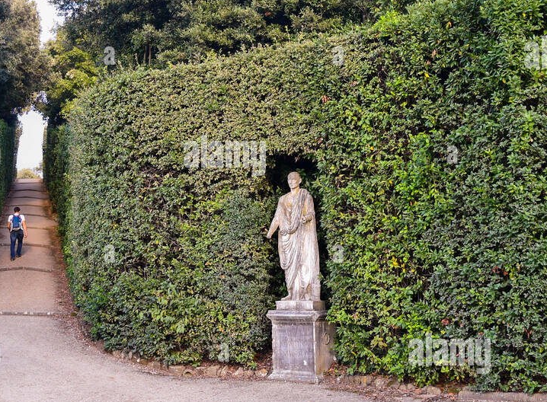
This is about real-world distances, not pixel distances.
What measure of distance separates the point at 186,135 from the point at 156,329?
3.58 m

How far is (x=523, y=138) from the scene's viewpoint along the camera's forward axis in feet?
25.4

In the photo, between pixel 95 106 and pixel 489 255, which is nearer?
pixel 489 255

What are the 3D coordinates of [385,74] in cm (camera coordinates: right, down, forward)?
(166, -189, 924)

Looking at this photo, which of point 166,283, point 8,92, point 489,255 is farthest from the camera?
point 8,92

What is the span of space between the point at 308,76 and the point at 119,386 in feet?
19.4

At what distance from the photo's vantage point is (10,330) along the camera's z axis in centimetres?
1396

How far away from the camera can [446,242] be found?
8385 millimetres

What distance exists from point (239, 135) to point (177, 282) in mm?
2878

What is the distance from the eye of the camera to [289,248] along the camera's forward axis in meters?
9.95

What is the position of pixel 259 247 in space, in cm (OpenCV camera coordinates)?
(-25, 80, 1050)

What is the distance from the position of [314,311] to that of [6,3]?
68.9 ft

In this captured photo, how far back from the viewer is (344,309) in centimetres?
943

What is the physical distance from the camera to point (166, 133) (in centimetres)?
1129

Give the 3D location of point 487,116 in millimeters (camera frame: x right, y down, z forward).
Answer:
(2720, -1081, 8076)

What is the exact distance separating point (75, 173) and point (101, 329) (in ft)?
16.8

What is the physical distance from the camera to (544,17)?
8.11m

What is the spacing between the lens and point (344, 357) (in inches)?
370

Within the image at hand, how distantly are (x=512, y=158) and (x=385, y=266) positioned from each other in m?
2.29

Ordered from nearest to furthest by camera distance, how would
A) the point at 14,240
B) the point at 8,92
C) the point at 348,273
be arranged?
the point at 348,273 < the point at 14,240 < the point at 8,92

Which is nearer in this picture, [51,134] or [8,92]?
[8,92]

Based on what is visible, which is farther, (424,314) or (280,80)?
(280,80)

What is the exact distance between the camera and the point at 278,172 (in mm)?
11098
